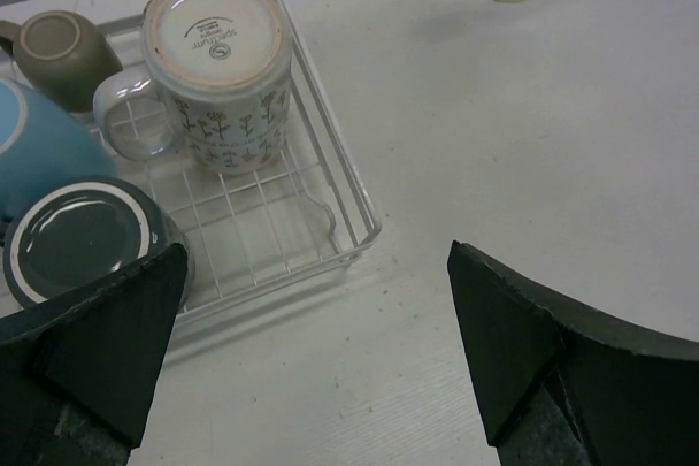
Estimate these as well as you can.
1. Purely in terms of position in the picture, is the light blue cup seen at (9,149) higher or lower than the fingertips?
The light blue cup seen at (9,149) is higher in the picture.
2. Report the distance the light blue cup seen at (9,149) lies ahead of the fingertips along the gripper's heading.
The light blue cup seen at (9,149): 9.8 centimetres.
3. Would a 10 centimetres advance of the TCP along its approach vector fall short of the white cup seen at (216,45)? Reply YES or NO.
YES.
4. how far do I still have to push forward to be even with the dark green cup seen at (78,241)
6.4 centimetres ahead.
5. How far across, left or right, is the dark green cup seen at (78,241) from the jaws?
My estimate is 13.2 centimetres left.
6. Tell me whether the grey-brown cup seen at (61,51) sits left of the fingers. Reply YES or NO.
YES.
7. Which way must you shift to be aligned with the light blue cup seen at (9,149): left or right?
left
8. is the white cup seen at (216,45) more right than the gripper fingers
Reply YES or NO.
NO.
